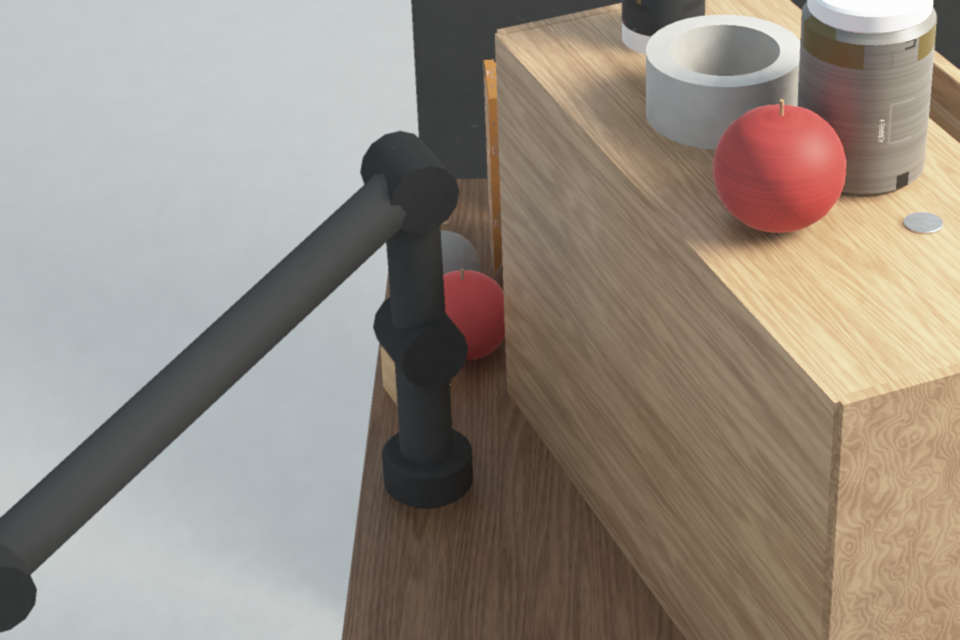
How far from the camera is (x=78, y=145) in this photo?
4185mm

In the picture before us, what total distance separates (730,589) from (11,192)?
8.812ft

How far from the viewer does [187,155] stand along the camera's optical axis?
4.142 meters

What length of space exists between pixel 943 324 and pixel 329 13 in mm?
3265

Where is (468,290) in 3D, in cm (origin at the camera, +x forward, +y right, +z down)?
(194.3, -0.9, -2.4)

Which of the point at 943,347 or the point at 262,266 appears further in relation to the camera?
the point at 262,266

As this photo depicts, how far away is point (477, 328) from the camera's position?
1938 millimetres

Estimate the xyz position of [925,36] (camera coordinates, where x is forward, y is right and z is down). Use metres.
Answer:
(1.494, 0.279, -0.178)

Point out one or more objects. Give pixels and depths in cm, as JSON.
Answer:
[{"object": "coin", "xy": [923, 223], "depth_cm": 151.5}]

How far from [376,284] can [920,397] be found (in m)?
2.436

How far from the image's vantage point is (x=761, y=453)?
147.8cm

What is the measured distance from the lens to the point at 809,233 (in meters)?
1.514

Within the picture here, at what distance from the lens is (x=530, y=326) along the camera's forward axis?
184.5 centimetres

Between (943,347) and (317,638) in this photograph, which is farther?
(317,638)

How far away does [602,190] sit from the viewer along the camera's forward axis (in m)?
1.629

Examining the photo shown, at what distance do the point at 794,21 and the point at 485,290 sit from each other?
35.4cm

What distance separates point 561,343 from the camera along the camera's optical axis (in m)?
1.785

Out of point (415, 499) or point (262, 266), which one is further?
point (262, 266)
